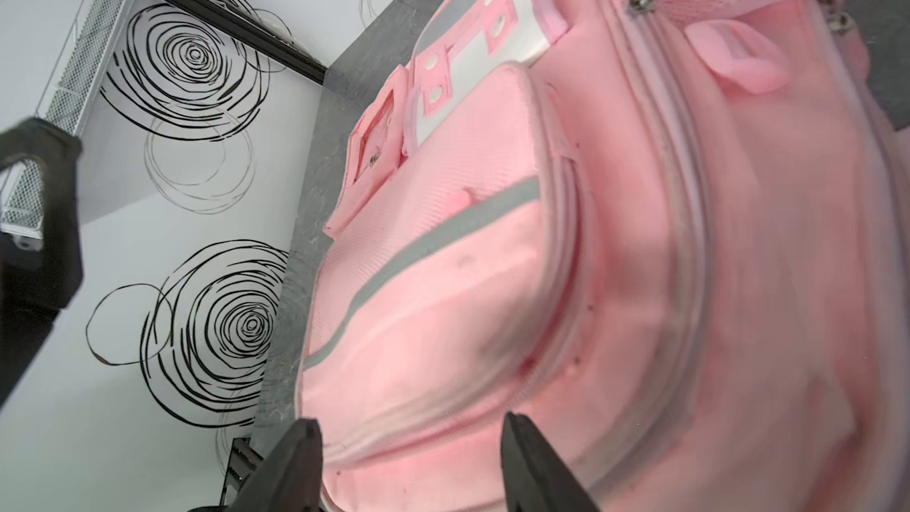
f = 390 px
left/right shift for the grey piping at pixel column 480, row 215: right by 28 mm
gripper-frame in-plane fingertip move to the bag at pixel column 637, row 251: right by 77 mm, up by 20 mm
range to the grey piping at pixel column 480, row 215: 139 mm
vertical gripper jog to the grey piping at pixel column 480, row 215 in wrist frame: up by 24 mm
